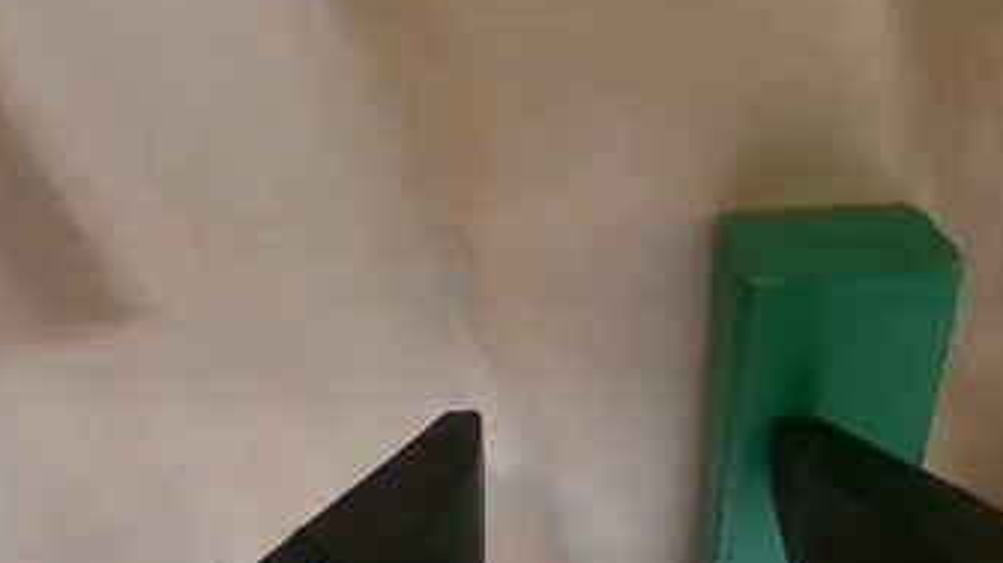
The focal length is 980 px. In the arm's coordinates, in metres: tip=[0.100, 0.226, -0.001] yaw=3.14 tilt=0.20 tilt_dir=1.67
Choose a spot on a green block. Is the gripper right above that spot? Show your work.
Green block: pixel (821, 348)
Where the gripper would land: (649, 378)
Error right in the image ~ 0.016 m
Error up in the image ~ 0.014 m
Image right, in the arm's axes = (cos(yaw), sin(yaw)) = (cos(3.14), sin(3.14)) = (-1.000, 0.002)
Image up, in the arm's axes = (-sin(yaw), cos(yaw)) = (-0.002, -1.000)
Move = error right * image right + error up * image up = 0.016 * (-1.000, 0.002) + 0.014 * (-0.002, -1.000) = (-0.016, -0.014) m
Goal = tip + move = (0.100, 0.226) + (-0.016, -0.014) = (0.084, 0.212) m
Length of the move = sqrt((-0.016)**2 + (-0.014)**2) = 0.021 m
Lined up (within 0.02 m)? 0.021 >= 0.02, so no
